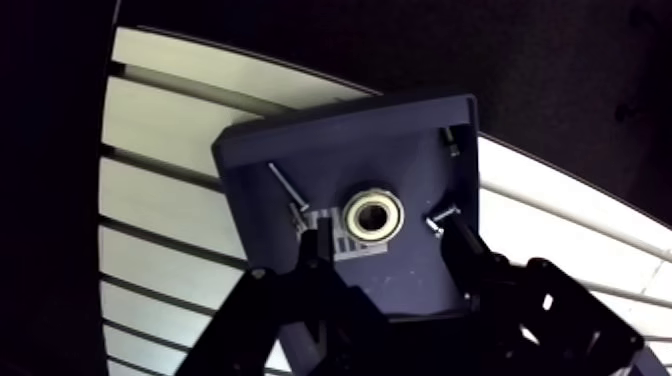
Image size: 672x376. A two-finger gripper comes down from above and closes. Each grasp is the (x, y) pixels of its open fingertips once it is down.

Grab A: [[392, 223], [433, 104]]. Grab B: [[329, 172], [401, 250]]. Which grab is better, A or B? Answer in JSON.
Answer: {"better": "B", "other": "finger_hits_object"}

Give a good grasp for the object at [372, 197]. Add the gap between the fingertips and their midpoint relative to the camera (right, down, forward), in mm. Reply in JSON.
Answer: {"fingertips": [[325, 227], [418, 197]], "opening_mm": 55, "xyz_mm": [28, 12, 212]}

